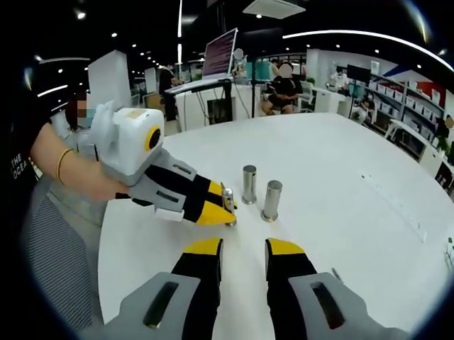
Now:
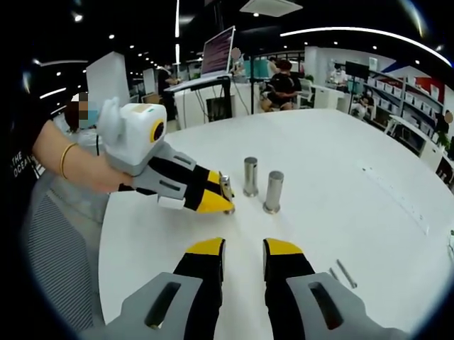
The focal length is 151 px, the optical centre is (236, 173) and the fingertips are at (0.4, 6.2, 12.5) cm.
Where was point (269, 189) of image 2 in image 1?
[268, 198]
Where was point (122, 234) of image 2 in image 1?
[121, 241]
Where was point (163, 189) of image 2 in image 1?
[160, 200]
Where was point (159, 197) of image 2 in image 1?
[156, 209]
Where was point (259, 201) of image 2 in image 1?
[257, 209]
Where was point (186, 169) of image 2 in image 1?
[185, 179]
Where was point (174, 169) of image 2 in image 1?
[173, 179]
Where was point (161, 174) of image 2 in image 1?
[158, 184]
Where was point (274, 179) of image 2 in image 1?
[272, 189]
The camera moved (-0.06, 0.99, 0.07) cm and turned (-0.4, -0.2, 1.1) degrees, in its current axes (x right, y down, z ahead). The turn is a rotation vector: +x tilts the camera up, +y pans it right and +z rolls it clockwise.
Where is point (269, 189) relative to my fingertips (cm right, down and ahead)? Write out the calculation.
In image 1: (268, 198)
Lens distortion: small
Corrected for the turn = (268, 198) rotated by (0.4, 0.2, -1.1) degrees = (269, 196)
Parallax in y = 196 - 189 = 7 px, too small to triangulate
Depth ≈ 19.2 cm
Right of the camera ≈ 4.4 cm
Down from the camera ≈ 2.1 cm
Offset = (right, down, depth) - fingertips = (4.4, 2.1, 19.2) - (0.4, 6.2, 12.5) = (4.0, -4.1, 6.7) cm
If I closed now, would that point be between the fingertips? no
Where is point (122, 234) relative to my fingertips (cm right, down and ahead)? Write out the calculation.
In image 1: (121, 241)
Lens distortion: too large to triangulate
Depth ≈ 17.9 cm
Right of the camera ≈ -18.8 cm
Down from the camera ≈ 10.2 cm
Offset = (right, down, depth) - fingertips = (-18.8, 10.2, 17.9) - (0.4, 6.2, 12.5) = (-19.2, 4.0, 5.4) cm
If I closed now, would that point be between the fingertips? no
